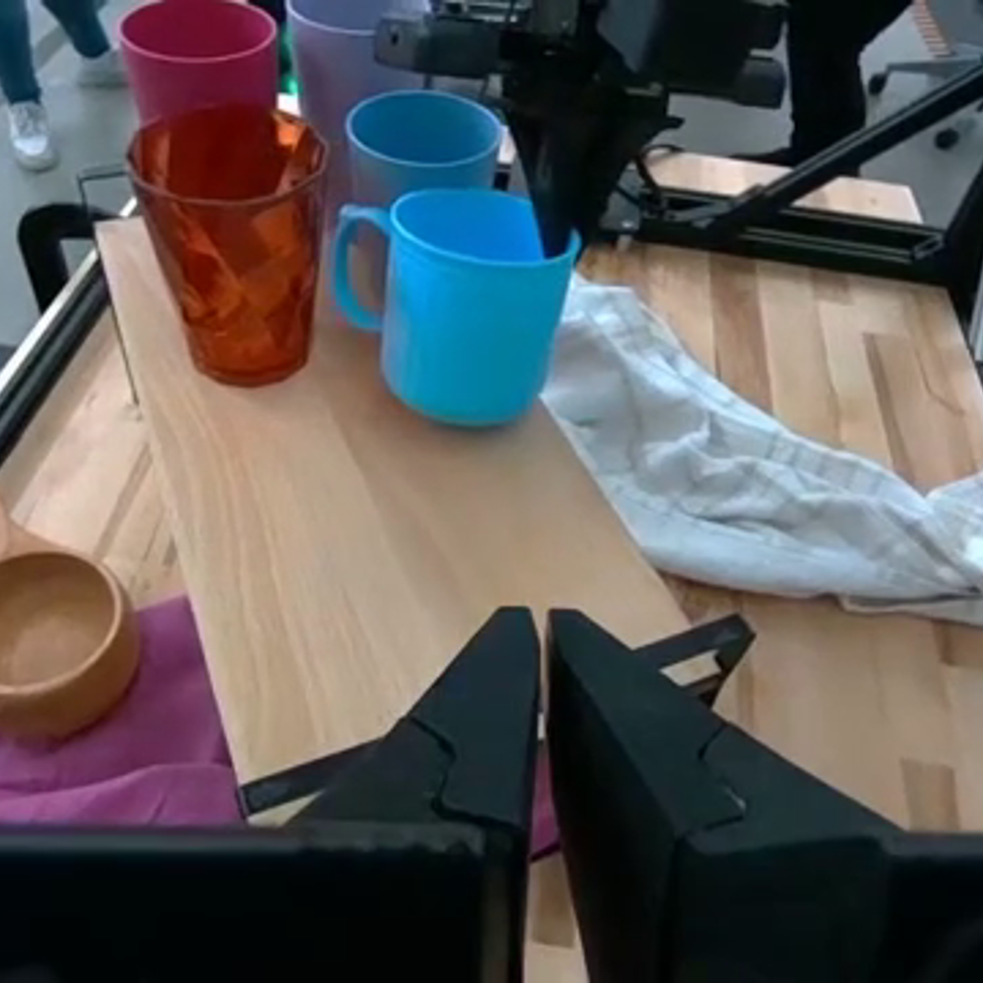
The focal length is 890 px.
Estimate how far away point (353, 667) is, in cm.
34.2
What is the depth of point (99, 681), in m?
0.45
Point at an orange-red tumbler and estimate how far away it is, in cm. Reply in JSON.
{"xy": [228, 244], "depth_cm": 38.6}
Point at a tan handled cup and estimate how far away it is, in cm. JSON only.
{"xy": [31, 643], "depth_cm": 48.5}
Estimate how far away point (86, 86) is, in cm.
280.4
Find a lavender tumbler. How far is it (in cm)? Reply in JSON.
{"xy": [345, 42], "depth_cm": 44.8}
